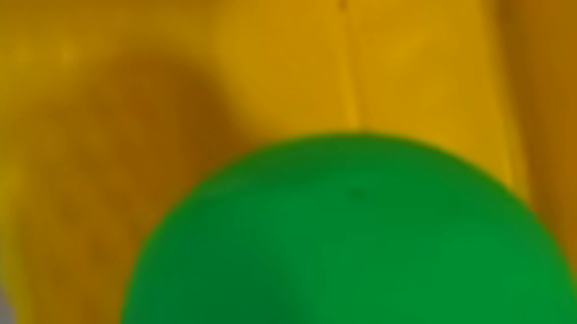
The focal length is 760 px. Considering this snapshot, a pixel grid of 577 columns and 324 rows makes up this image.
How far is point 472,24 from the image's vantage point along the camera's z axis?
26.6 cm

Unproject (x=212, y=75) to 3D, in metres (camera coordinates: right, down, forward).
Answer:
(-0.026, -0.030, 0.260)

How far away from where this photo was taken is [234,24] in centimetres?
26.4

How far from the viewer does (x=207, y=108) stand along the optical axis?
0.840ft

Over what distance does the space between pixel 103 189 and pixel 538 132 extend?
152 mm

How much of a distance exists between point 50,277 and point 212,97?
105mm

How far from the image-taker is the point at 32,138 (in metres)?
0.178

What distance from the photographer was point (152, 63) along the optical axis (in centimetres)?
23.5

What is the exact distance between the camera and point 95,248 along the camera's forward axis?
188 millimetres

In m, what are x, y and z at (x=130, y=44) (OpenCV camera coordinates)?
(-0.048, -0.036, 0.226)

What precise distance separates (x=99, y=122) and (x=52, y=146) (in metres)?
0.022

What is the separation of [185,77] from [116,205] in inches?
2.50

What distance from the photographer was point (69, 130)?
0.192m

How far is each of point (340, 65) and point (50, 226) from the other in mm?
131

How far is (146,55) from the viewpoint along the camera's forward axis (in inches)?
9.17

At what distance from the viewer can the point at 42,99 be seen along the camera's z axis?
0.602 feet

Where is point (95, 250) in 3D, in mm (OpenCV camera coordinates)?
(-49, 22, 188)

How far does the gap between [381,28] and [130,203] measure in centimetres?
11.6
